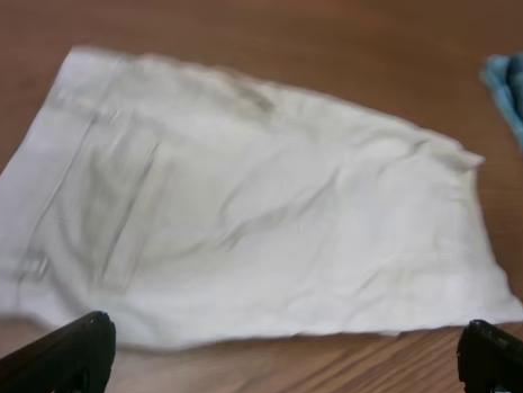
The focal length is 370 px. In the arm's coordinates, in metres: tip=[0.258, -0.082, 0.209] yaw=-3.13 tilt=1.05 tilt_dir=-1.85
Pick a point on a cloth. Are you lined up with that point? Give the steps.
Cloth: pixel (218, 206)
Spot straight below the gripper: (151, 383)
Offset right in the picture ≈ 0.027 m
Offset up in the picture ≈ 0.141 m
Picture right, in the arm's axes = (cos(yaw), sin(yaw)) = (cos(-3.13), sin(-3.13)) = (-1.000, -0.012)
Picture up, in the arm's axes = (-sin(yaw), cos(yaw)) = (0.012, -1.000)
Move = offset right × picture right + offset up × picture up = 0.027 × (-1.000, -0.012) + 0.141 × (0.012, -1.000) = (-0.025, -0.141) m
New position = tip + move = (0.258, -0.082) + (-0.025, -0.141) = (0.233, -0.223) m
Length of the move = √((-0.025)² + (-0.141)²) = 0.143 m
Lined up (within 0.02 m)? 0.143 ≥ 0.02, so no
